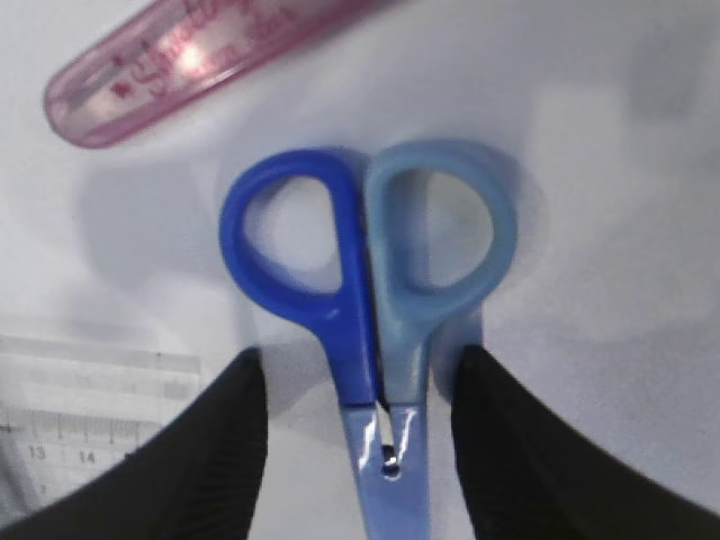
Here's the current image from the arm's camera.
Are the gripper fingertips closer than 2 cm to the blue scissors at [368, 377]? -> Yes
